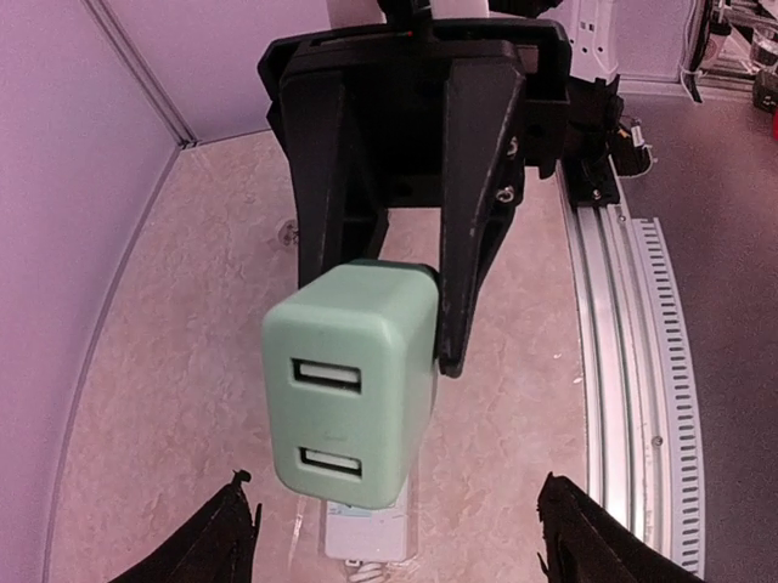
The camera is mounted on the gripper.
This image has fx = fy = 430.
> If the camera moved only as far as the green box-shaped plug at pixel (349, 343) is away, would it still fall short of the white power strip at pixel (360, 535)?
yes
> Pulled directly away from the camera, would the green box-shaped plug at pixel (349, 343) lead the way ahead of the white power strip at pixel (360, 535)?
no
